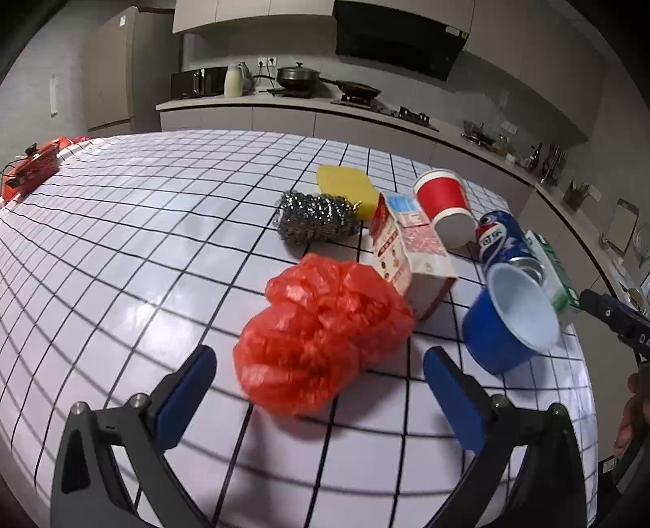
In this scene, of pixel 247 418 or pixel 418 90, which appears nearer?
pixel 247 418

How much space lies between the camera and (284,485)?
0.310ft

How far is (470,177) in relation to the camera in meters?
1.338

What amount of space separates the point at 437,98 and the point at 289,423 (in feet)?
7.153

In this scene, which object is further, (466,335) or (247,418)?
(466,335)

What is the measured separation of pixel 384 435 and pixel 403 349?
6.3 cm

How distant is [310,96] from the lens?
1440 mm

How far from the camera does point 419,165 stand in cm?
44.4

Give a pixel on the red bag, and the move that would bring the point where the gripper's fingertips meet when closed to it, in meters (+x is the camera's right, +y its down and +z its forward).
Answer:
(321, 337), offset (0.002, -0.006, -0.016)

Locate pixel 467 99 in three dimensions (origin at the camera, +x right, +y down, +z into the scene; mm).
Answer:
(1195, -1415, 1315)

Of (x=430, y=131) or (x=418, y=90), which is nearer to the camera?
(x=430, y=131)

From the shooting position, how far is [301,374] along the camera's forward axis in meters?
0.111

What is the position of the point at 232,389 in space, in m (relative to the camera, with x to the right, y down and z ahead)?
(-0.049, 0.065, 0.129)

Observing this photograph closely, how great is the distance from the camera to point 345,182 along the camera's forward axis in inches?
10.68

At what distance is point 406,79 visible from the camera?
1363 millimetres

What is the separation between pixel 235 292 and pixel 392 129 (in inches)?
59.62

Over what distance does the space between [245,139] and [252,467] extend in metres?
0.512

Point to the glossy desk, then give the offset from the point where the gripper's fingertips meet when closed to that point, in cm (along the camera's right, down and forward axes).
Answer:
(122, 252), offset (-19.0, -5.9, 5.7)

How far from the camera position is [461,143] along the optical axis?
1.227m
